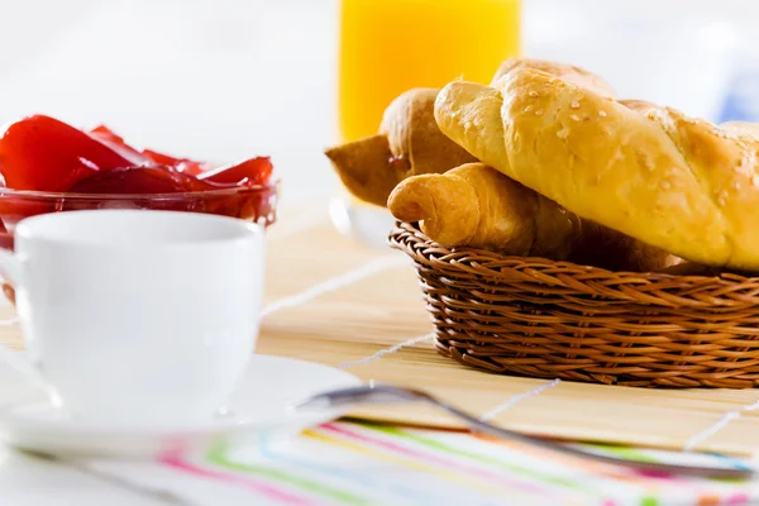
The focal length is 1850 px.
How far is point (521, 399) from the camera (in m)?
0.64
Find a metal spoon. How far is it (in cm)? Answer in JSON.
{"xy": [507, 434], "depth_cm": 55.8}
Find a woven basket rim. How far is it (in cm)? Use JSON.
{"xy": [558, 265], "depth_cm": 64.5}
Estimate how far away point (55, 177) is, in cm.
69.9
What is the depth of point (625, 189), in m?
0.63
